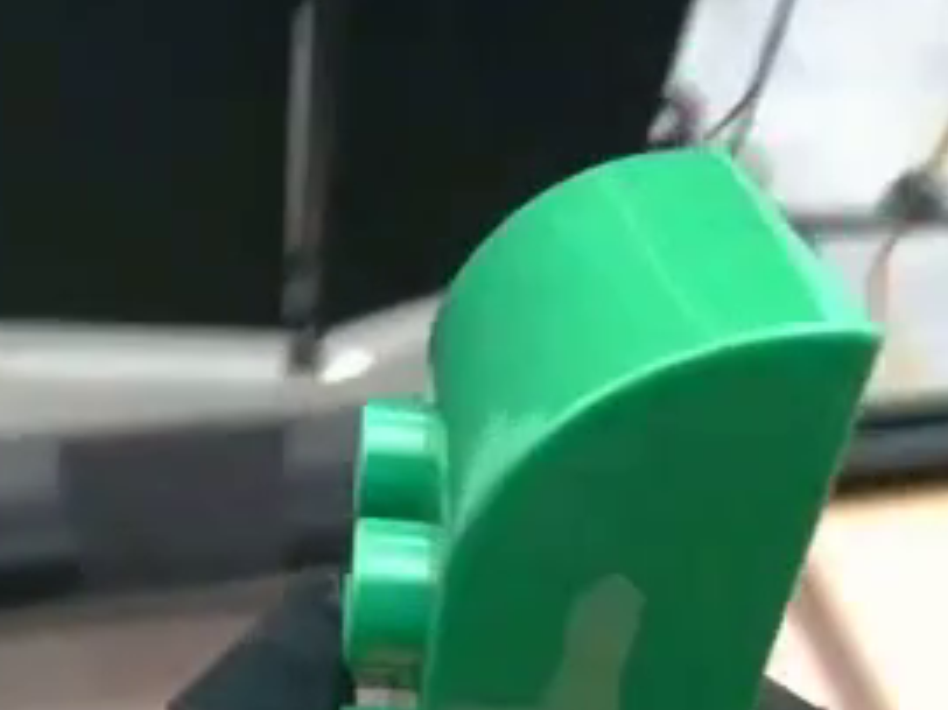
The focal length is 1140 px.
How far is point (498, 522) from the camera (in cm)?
6.2
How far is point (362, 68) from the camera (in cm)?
125.7
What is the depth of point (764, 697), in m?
0.078
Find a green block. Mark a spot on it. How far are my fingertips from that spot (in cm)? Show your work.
Where the fingertips would meet: at (453, 659), depth ≈ 11.0 cm
Green block: at (599, 606), depth ≈ 6.4 cm
Forward = object depth − fingertip depth = 6.4 − 11.0 = -4.6 cm
Right of the fingertips ≈ 0.4 cm
Down from the fingertips ≈ -1.1 cm
Distance = √(forward² + right² + down²) = √((-4.6)² + 0.4² + (-1.1)²) = 4.7 cm
